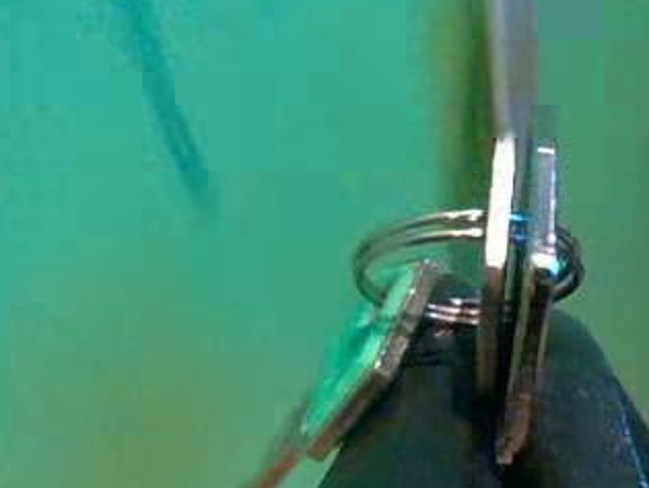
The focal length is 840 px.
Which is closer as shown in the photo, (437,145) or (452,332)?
(452,332)

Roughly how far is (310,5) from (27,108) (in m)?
0.064

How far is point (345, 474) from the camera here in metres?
0.071

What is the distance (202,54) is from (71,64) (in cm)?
2.6

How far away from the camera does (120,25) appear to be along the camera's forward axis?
0.144 meters

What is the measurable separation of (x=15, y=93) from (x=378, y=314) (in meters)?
0.076

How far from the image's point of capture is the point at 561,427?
7.0 cm

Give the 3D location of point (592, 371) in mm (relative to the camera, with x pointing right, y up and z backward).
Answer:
(25, -12, -76)

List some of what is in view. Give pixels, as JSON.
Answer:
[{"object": "keys", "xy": [538, 266]}, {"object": "ring", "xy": [411, 248]}]

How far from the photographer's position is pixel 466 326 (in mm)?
86

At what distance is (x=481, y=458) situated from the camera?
2.70 inches

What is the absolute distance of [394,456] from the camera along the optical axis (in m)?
0.069

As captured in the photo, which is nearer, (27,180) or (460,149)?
(27,180)

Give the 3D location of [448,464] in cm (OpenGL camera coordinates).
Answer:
(1.0, -1.8, -6.7)

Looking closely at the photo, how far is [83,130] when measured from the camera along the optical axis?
0.145 metres

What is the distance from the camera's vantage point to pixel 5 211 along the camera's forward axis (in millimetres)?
139
